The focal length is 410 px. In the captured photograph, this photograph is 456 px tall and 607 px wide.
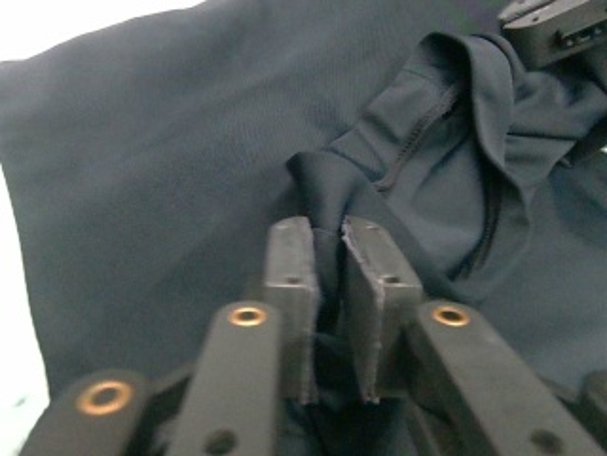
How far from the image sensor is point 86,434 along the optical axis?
0.168 ft

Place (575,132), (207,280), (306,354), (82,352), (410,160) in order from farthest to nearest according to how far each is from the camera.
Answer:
(575,132) > (410,160) > (207,280) > (82,352) > (306,354)

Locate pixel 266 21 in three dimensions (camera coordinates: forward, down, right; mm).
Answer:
(190, -96, -17)

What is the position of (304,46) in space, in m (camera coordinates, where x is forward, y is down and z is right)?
(0.192, -0.084, 0.000)

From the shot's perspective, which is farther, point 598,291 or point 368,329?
point 598,291

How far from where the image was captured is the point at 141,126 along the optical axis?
0.16m

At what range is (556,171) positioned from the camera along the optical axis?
22.8 cm

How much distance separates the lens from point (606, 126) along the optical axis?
21.8cm

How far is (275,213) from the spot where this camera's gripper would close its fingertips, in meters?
0.05

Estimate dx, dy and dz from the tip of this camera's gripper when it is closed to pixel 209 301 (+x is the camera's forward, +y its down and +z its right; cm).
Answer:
(2.2, 1.7, -3.5)

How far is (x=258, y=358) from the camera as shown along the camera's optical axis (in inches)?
2.43

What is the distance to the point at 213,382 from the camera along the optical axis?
0.187ft

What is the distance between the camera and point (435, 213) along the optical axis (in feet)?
0.59

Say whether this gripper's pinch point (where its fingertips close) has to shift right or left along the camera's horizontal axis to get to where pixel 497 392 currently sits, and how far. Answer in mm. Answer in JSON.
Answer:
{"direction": "right", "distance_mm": 23}

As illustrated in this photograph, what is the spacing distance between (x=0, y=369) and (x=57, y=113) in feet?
0.31

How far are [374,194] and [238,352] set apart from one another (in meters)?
0.09

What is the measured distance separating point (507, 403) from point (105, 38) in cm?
18.7

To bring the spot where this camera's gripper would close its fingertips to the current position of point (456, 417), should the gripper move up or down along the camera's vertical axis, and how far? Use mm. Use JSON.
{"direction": "down", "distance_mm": 18}

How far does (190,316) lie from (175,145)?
69 mm

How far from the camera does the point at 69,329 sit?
113 millimetres

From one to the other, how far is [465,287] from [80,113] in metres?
0.17

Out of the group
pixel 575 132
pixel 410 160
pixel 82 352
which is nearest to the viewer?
pixel 82 352

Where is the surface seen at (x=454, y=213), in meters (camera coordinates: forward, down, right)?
(0.184, -0.006, 0.066)

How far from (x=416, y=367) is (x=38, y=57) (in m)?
0.18

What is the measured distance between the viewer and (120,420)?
0.05 metres

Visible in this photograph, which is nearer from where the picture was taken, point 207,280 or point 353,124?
point 207,280

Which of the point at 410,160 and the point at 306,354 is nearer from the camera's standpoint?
the point at 306,354
